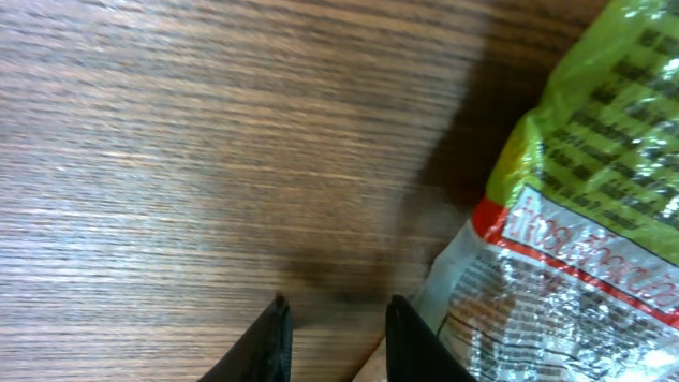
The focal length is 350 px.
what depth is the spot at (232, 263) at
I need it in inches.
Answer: 3.5 inches
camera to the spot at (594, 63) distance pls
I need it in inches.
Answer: 2.7 inches
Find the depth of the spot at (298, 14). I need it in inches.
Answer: 2.6 inches
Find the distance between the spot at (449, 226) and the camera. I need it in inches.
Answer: 3.6 inches
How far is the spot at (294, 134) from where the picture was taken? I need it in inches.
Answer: 3.0 inches
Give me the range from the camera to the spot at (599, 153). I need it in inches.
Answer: 2.8 inches
